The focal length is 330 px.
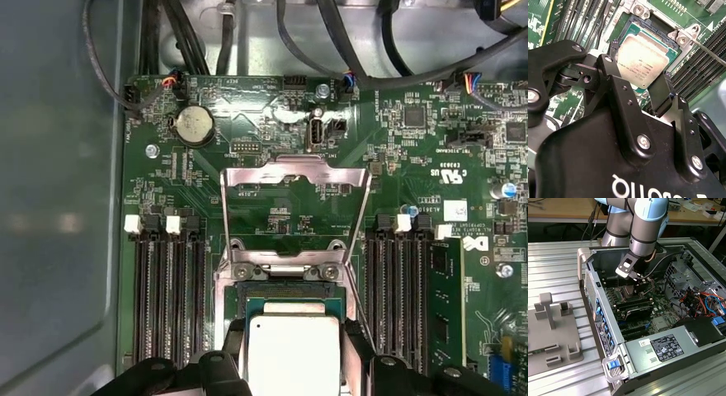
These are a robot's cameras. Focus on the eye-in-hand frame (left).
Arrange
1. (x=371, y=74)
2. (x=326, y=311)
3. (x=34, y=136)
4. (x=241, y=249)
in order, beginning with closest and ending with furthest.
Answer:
(x=34, y=136), (x=326, y=311), (x=241, y=249), (x=371, y=74)

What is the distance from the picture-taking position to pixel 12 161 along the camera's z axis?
0.338ft

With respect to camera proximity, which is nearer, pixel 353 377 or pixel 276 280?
pixel 353 377

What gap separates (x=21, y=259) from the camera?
10.8 centimetres

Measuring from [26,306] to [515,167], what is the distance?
24.1cm

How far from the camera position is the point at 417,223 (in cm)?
16.2

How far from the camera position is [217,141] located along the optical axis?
18.2cm

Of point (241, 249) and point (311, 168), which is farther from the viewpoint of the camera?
point (241, 249)

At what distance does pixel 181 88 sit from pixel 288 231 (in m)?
0.095

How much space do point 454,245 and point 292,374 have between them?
95mm

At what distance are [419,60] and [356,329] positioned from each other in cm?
16.3

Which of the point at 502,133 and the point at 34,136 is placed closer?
the point at 34,136

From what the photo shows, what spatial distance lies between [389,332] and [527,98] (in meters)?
0.154

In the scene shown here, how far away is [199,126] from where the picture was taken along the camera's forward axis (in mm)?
176

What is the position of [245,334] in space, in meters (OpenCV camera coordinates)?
(-0.008, 0.059, 0.147)

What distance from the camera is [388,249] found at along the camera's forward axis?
17.5cm

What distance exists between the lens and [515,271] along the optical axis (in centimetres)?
17.9

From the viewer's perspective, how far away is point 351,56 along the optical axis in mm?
148

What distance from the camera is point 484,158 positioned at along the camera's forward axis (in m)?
0.182

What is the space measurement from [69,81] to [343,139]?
0.135 meters

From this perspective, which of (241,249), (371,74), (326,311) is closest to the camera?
(326,311)

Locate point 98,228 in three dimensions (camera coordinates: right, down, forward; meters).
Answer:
(-0.081, 0.012, 0.160)

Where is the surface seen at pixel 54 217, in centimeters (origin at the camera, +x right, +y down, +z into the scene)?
(-8.0, 0.5, 12.5)
